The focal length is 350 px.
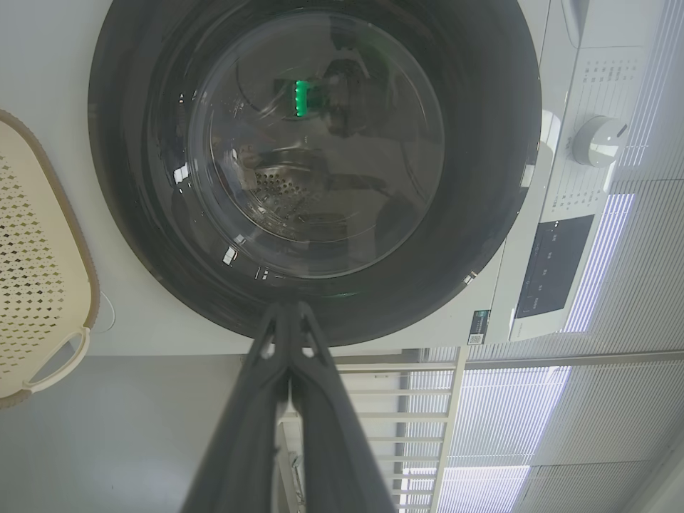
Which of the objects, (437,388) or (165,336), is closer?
(165,336)

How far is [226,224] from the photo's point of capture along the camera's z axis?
0.451m

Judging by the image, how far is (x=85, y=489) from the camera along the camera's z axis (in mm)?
556

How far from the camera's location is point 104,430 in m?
0.624

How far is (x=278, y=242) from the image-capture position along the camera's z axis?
0.469 m

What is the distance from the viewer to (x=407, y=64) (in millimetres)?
382

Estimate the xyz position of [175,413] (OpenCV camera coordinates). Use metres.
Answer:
(-0.475, 0.455, 0.926)

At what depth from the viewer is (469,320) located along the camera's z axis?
1.742 ft

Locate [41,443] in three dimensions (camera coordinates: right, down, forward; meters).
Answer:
(-0.479, 0.300, 0.475)

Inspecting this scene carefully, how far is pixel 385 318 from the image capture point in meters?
0.463

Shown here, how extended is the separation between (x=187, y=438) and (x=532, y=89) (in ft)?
3.791

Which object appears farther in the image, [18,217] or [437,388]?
[437,388]

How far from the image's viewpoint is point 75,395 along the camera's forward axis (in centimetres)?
55.9

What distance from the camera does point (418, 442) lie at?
209.0cm

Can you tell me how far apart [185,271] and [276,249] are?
0.405 ft

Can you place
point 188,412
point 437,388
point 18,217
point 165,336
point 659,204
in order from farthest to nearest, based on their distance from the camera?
point 437,388
point 188,412
point 659,204
point 165,336
point 18,217

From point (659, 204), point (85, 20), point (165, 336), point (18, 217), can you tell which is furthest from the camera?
point (659, 204)

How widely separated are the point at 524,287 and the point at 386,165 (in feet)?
0.870

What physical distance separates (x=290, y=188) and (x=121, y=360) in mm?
587

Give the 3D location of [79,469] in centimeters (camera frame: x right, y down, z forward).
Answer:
(-47.5, 38.8, 54.8)

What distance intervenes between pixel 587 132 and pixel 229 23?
1.317 ft

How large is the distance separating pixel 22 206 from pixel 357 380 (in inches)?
70.78

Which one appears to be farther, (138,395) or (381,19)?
(138,395)
